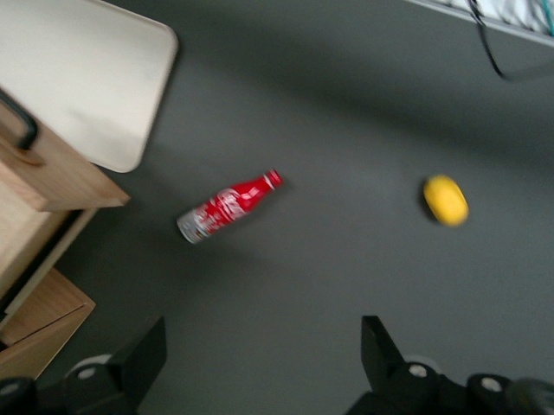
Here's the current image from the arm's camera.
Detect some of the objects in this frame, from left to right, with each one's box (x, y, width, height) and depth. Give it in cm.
- white tray: [0, 0, 177, 172]; 59.0 cm
- wooden drawer cabinet: [0, 90, 128, 289]; 29.9 cm
- red bottle: [177, 169, 106, 75]; 55.6 cm
- yellow lemon: [423, 175, 46, 52]; 54.0 cm

